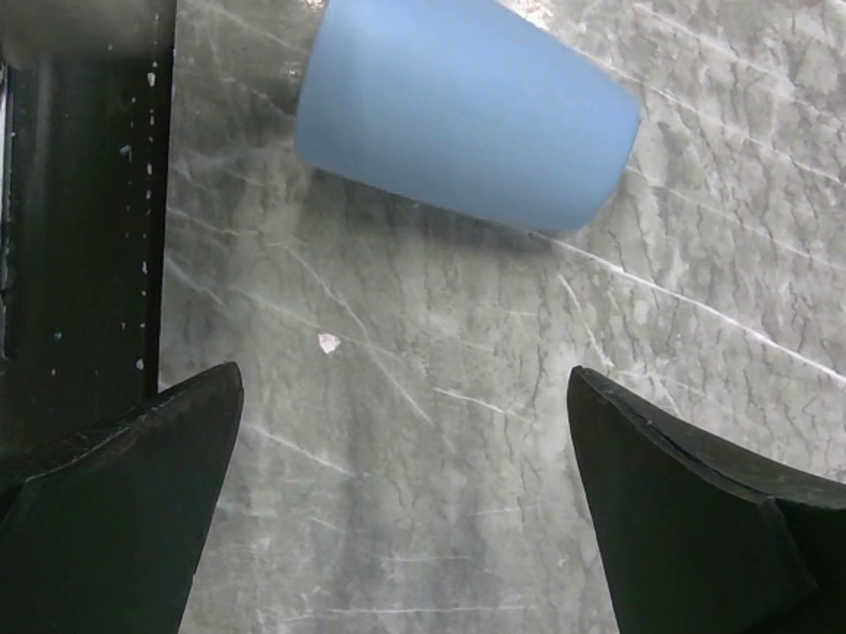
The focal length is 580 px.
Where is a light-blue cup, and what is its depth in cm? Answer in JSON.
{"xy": [441, 101], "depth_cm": 17.2}
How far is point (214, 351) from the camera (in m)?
0.24
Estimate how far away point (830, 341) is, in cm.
24.5
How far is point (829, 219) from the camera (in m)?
0.24
